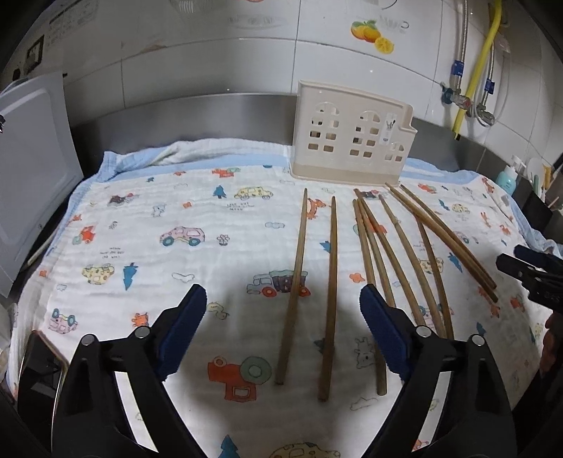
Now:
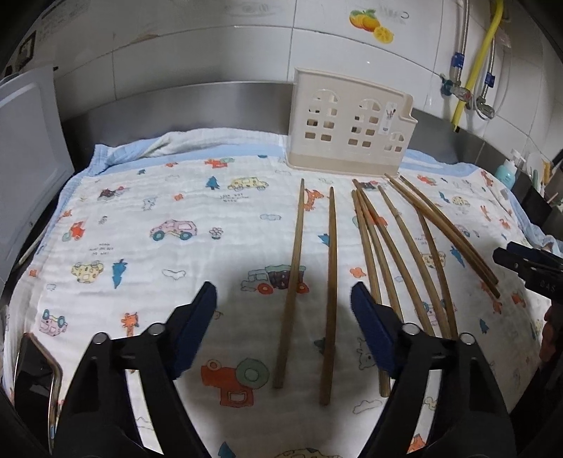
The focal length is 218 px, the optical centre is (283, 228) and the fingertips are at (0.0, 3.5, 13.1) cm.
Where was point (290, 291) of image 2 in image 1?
[292, 295]
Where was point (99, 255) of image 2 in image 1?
[110, 258]
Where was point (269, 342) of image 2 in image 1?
[272, 341]
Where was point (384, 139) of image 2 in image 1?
[384, 149]
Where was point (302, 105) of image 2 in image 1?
[305, 117]
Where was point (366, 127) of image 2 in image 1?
[367, 137]
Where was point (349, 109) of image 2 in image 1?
[350, 121]
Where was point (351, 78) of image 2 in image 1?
[352, 91]
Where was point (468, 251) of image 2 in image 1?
[466, 257]
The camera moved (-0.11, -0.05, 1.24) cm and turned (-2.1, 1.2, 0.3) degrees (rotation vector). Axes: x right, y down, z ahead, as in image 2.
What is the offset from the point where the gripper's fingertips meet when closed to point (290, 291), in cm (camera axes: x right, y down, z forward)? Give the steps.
In image 1: (292, 295)
Lens distortion: small
Without the rotation = (292, 295) rotated by (2.1, -1.2, -0.3) degrees = (288, 286)
Shift in y = 286 - 291 = -5 px, too small to triangulate
Depth by eye ~ 16.8 cm
Right of the camera ~ 0.5 cm
Down from the camera ~ 5.0 cm
From the fingertips = (right, down, depth) - fingertips = (0.5, 5.0, 16.8) - (0.0, 3.5, 13.1) = (0.5, 1.5, 3.7) cm
Between the fingers? no
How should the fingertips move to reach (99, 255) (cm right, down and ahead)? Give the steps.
In image 1: (110, 258)
Lens distortion: too large to triangulate
Depth by eye ~ 16.4 cm
Right of the camera ~ -19.2 cm
Down from the camera ~ 2.9 cm
From the fingertips = (right, down, depth) - fingertips = (-19.2, 2.9, 16.4) - (0.0, 3.5, 13.1) = (-19.2, -0.6, 3.3) cm
Between the fingers? no
